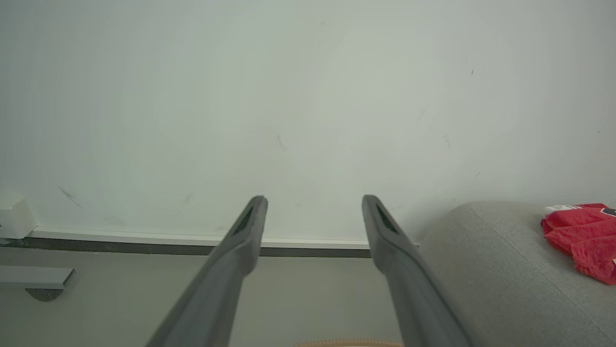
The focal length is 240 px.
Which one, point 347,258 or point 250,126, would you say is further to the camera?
point 347,258

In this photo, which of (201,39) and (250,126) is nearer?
(201,39)

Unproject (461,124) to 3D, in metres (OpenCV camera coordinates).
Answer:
(0.390, -0.150, 0.585)

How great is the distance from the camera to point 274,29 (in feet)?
1.393

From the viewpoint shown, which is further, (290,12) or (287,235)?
(287,235)

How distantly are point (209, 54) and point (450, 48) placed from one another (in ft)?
1.621

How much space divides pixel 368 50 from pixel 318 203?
0.382m

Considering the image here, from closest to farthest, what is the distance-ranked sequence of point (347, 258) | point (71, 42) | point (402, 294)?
point (402, 294) → point (71, 42) → point (347, 258)

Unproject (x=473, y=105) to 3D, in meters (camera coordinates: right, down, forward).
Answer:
(0.406, -0.191, 0.564)

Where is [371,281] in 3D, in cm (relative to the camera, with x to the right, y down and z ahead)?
(19.4, 30.2, 71.6)

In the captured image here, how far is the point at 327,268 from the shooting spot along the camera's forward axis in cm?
72.8

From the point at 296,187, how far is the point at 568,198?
0.986 m

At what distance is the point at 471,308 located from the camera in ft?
1.539

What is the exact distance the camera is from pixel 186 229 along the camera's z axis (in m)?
0.624

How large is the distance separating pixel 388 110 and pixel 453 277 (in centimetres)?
41.2

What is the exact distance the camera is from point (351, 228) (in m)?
0.721

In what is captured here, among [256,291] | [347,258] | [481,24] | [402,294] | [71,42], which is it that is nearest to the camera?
[402,294]

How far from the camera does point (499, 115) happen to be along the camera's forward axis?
23.18 inches

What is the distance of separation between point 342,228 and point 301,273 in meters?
0.181

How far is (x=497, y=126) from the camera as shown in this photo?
605 mm

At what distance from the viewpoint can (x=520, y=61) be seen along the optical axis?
20.52 inches

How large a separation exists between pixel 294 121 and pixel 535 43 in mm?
583

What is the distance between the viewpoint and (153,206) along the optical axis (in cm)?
57.0
